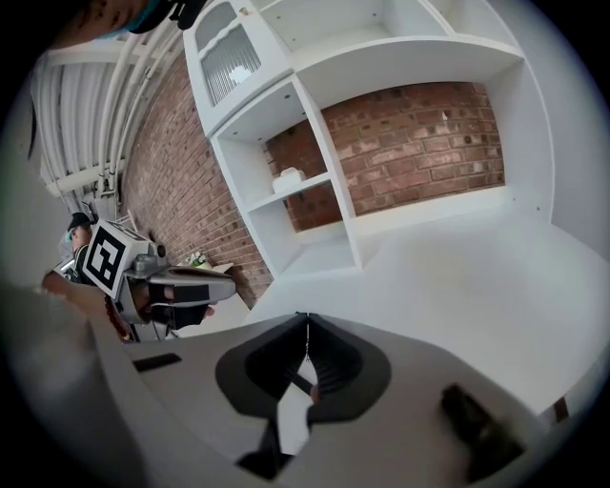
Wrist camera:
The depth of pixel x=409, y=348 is 4.9 centimetres.
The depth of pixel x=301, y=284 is 40.6 centimetres.
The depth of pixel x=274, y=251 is 48.3 centimetres.
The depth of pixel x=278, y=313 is 32.6 centimetres.
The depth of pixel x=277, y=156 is 59.1 centimetres.
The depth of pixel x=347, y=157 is 51.7 centimetres.
